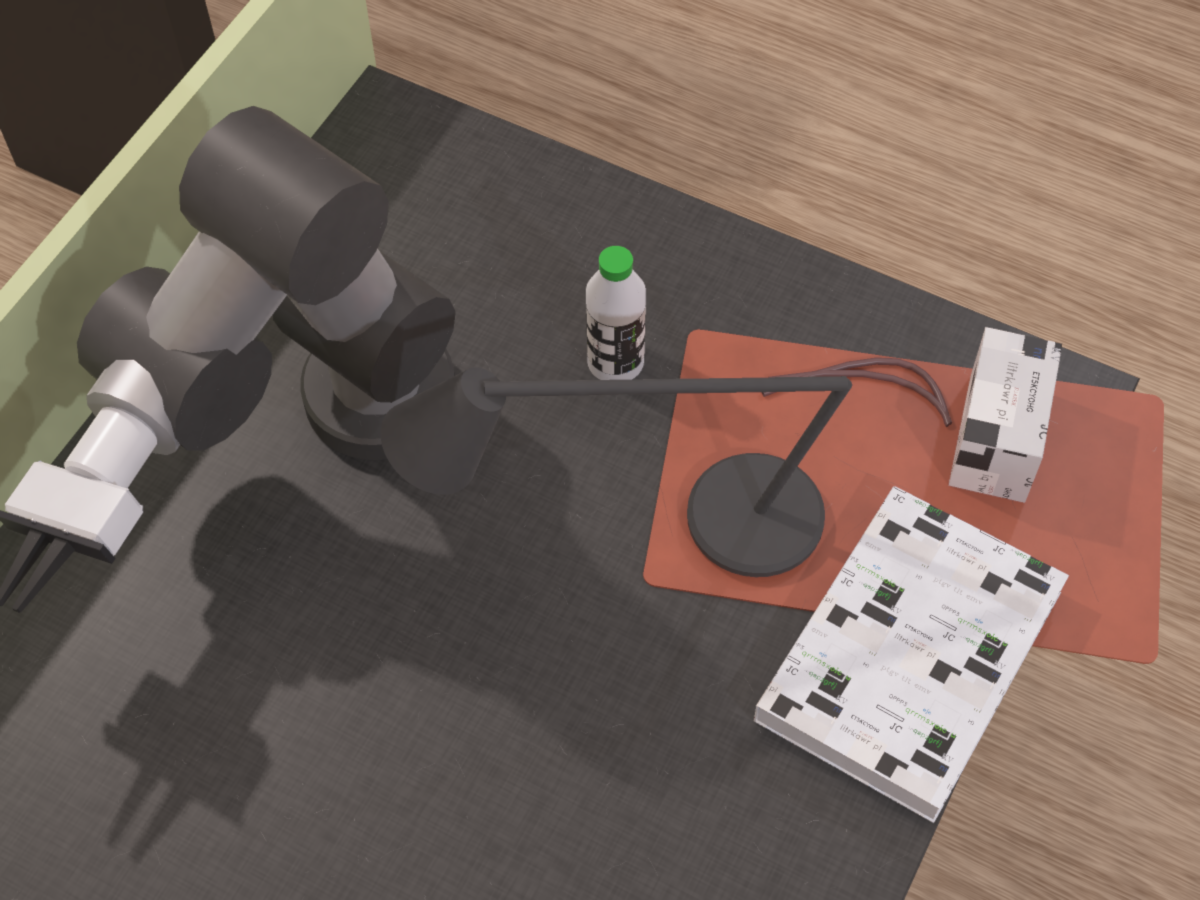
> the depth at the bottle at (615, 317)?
The distance between the lens and the bottle at (615, 317) is 1.64 m.
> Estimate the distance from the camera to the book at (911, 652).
The distance between the lens and the book at (911, 652) is 1.55 m.
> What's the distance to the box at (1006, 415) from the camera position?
In this image, the depth of the box at (1006, 415) is roughly 1.61 m.
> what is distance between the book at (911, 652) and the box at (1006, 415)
distance from the book at (911, 652) to the box at (1006, 415) is roughly 0.23 m
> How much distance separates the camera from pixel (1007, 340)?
Seen from the camera, pixel (1007, 340) lies at a depth of 1.65 m.
